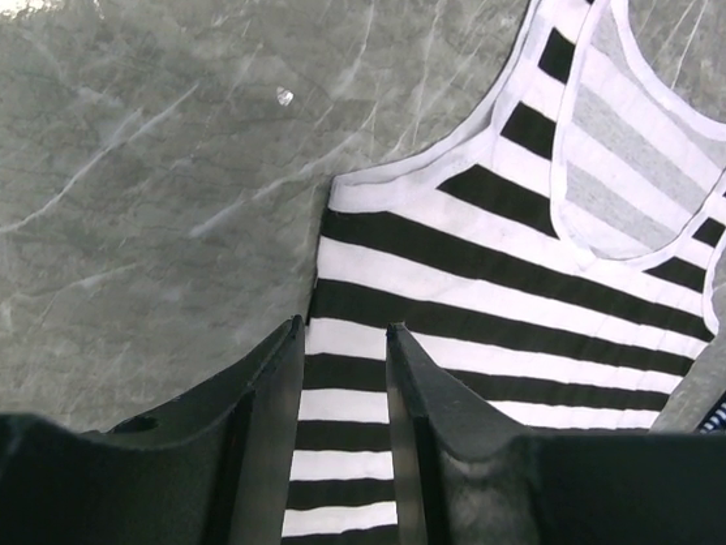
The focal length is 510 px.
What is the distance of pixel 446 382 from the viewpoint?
9.8cm

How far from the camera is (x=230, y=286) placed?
22.0 cm

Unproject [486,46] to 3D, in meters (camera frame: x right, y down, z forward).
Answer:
(0.059, -0.108, 0.241)

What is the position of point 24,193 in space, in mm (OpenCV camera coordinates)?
(-114, -27, 171)

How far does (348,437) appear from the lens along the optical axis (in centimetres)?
28.6

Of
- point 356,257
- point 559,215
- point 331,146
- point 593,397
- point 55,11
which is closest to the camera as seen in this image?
point 55,11

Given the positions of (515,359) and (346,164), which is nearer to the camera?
(346,164)

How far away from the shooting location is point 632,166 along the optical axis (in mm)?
328

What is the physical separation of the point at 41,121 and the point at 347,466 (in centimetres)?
22.7

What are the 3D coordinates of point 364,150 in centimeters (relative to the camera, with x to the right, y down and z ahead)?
(0.1, -5.5, 22.9)

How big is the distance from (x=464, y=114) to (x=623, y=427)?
13.68 inches

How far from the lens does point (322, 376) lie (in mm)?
261

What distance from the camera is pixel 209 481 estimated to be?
61 mm

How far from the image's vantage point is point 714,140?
1.197ft

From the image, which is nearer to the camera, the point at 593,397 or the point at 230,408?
the point at 230,408

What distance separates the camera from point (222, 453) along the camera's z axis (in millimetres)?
63

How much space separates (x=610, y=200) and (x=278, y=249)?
0.744 feet

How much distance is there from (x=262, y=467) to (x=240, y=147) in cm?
14.3

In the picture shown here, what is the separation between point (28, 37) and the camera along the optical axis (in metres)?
0.157

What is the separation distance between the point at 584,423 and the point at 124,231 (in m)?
0.375

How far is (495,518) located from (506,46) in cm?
25.3

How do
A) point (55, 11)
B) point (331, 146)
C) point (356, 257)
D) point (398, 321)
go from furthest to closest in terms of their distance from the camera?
1. point (398, 321)
2. point (356, 257)
3. point (331, 146)
4. point (55, 11)

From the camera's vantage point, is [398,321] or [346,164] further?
[398,321]
